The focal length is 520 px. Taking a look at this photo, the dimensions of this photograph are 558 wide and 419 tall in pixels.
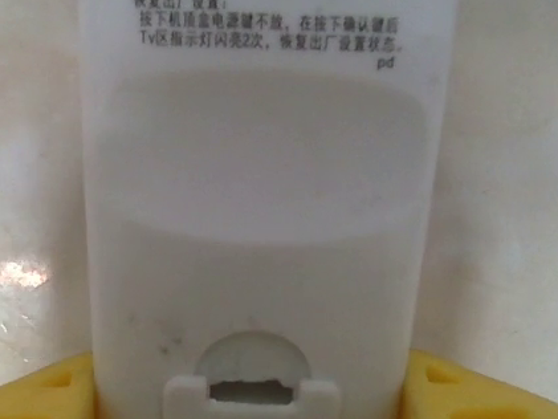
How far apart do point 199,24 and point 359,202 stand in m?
0.029

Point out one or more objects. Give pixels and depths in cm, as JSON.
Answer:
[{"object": "remote control", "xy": [251, 194], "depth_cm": 6.5}]

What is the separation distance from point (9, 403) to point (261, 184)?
4.7 cm

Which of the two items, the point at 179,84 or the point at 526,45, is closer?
the point at 179,84

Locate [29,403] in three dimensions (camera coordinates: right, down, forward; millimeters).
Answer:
(-35, 27, 71)

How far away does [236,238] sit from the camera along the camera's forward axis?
67mm

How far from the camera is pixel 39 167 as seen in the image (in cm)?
8.3

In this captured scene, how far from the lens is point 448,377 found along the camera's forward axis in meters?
0.084

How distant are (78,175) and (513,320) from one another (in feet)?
0.264

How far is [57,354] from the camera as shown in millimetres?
93

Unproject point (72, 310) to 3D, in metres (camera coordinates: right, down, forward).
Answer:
(-0.037, 0.018, 0.091)

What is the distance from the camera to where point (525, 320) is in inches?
3.88

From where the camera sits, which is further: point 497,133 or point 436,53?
point 497,133

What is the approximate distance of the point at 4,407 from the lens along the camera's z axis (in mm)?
69

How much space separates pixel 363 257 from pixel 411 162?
0.54 inches

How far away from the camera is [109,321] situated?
0.232ft

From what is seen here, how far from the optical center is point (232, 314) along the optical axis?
7.0 centimetres
